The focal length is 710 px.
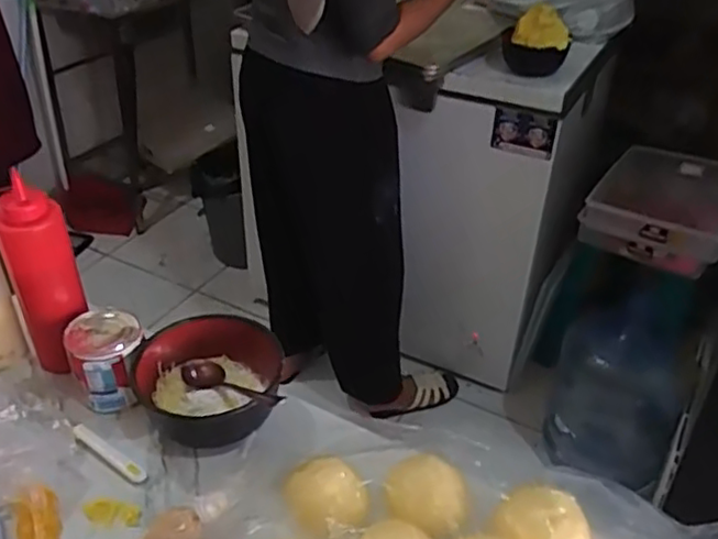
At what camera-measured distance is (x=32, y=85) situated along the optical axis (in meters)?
2.377

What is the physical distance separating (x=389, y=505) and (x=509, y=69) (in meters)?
1.134

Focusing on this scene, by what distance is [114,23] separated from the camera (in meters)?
2.331

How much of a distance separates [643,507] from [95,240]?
2.264 meters

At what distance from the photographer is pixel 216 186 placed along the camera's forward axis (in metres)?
2.219

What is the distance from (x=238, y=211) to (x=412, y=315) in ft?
2.134

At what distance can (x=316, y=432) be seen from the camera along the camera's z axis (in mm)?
691

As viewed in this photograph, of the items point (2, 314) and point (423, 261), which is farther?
point (423, 261)

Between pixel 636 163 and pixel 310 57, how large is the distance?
0.872 meters

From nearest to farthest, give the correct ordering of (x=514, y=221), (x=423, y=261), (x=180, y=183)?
(x=514, y=221) < (x=423, y=261) < (x=180, y=183)

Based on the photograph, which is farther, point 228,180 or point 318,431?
point 228,180

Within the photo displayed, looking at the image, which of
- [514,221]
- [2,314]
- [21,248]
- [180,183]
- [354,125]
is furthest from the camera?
[180,183]

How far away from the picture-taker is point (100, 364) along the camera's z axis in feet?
2.230

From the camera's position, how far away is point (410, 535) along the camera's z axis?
21.87 inches

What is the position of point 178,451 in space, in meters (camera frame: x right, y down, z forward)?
(-0.174, 0.175, 0.677)

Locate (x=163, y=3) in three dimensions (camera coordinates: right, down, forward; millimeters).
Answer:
(-646, -877, 2318)

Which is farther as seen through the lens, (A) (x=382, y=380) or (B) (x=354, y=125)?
(A) (x=382, y=380)

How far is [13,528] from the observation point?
0.589 metres

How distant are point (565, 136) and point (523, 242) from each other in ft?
1.027

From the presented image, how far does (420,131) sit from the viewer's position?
1644 mm

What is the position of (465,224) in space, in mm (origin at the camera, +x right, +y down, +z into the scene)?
(267, -112, 1809)

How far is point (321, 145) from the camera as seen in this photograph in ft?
5.012

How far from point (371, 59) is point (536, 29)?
414mm
